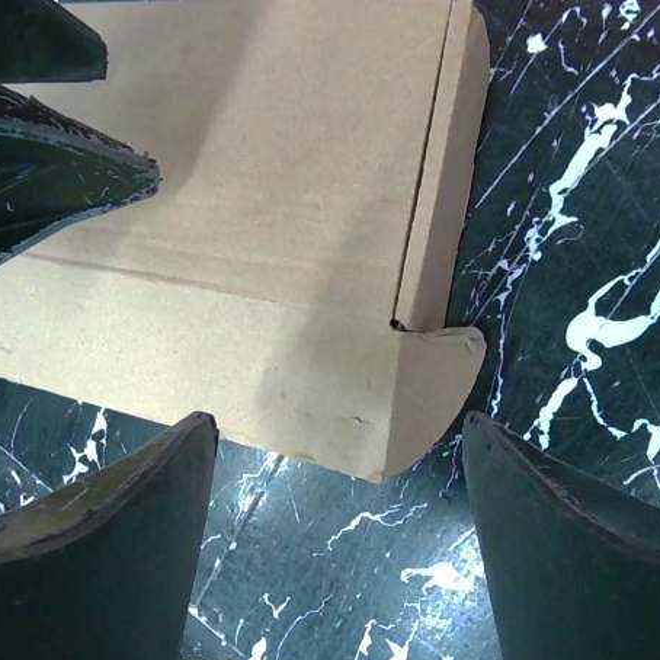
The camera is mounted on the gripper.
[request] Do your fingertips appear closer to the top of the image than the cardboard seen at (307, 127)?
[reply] No.
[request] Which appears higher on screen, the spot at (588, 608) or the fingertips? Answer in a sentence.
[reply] In the image, the fingertips appear higher than the spot at (588, 608).
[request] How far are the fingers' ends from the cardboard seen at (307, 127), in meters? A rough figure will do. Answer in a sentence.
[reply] The cardboard seen at (307, 127) is located 0.09 m from the end effector's fingertips.
